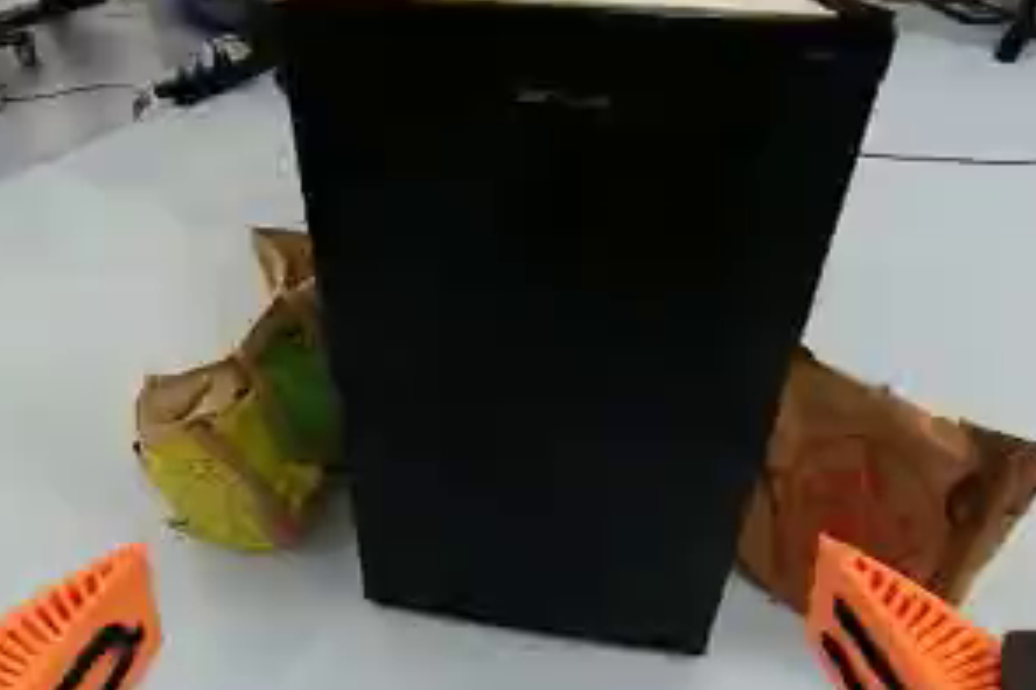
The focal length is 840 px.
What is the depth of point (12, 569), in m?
1.177
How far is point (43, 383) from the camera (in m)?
1.488
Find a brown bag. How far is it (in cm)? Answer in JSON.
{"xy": [887, 474], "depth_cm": 102.4}
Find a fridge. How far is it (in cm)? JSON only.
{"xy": [586, 313], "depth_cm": 76.1}
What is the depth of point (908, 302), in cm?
162.7
